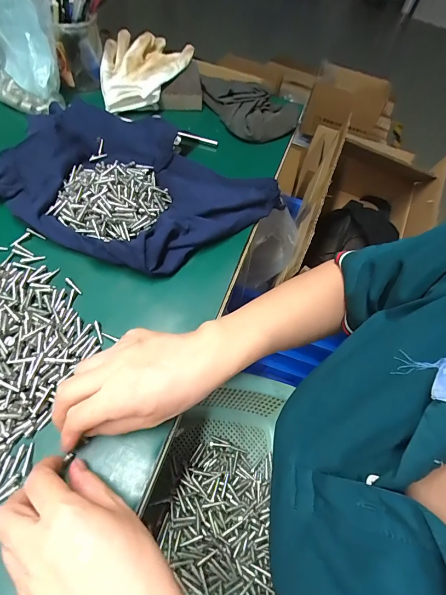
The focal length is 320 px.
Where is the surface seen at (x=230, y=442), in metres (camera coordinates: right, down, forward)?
(0.010, 0.181, 0.400)

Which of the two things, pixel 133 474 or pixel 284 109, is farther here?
pixel 284 109

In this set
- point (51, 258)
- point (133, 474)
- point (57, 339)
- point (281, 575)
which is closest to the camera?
point (281, 575)

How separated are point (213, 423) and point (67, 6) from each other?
0.570 m

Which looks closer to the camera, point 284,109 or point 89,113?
point 89,113

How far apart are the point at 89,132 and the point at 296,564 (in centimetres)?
51.8

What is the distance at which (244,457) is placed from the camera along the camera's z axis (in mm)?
392

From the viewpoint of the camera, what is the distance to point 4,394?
27.1 cm

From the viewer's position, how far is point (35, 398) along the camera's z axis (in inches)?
10.91

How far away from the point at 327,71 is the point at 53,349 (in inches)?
47.68

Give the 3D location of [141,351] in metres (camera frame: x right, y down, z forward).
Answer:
(-0.064, 0.042, 0.252)

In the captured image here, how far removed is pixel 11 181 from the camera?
38.1cm

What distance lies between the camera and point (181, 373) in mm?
251

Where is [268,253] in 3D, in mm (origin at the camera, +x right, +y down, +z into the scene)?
(90, -86, 636)

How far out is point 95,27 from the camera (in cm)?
47.2

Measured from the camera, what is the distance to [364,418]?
202 mm

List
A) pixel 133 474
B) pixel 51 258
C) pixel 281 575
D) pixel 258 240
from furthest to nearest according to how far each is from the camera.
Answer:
pixel 258 240 → pixel 51 258 → pixel 133 474 → pixel 281 575

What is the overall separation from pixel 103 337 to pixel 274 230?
420mm

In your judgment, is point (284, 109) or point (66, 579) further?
point (284, 109)

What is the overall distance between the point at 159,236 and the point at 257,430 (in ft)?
0.889

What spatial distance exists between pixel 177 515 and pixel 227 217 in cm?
33.6

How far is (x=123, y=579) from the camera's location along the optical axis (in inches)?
7.39

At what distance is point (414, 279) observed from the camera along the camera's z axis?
24.2 centimetres
